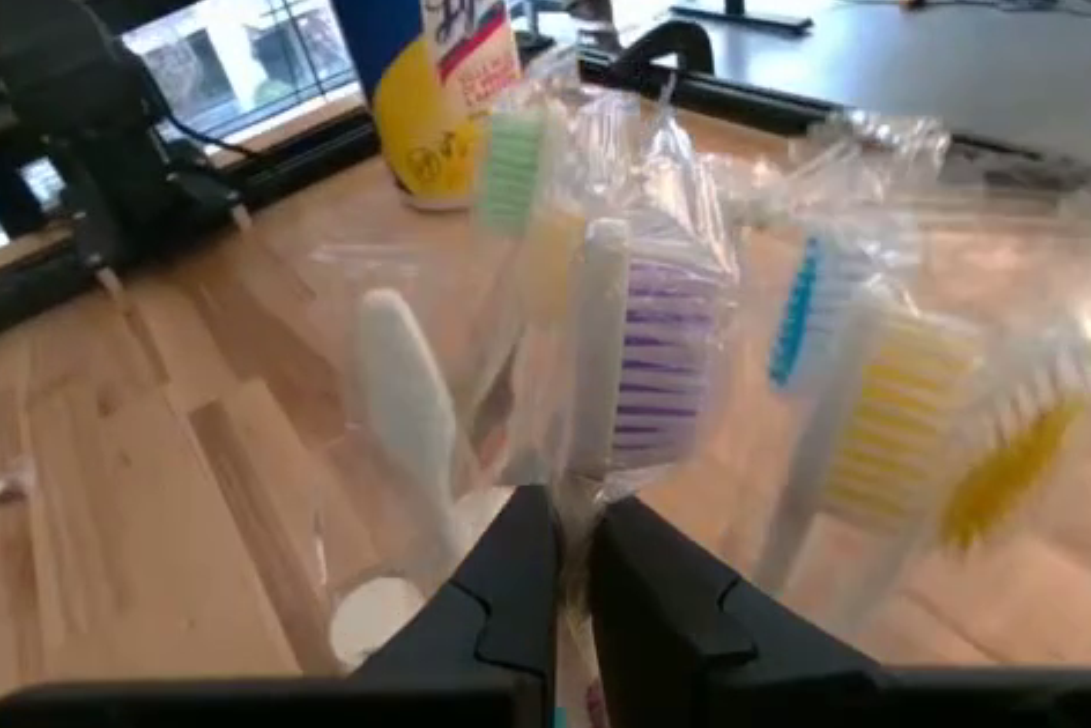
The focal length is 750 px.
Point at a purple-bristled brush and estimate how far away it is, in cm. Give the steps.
Position in the image: (648, 299)
Edge pixels: (623, 470), (655, 255)
Size in pixels = sqrt((655 - 623)**2 + (470 - 255)**2) = 217 px
True size ~ 2.9 cm
Depth = focal length * true size / size in pixels = 750 * 2.9 / 217 = 10.0 cm
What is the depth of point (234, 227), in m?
0.587
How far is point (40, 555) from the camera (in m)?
0.352
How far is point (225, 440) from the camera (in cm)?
38.7
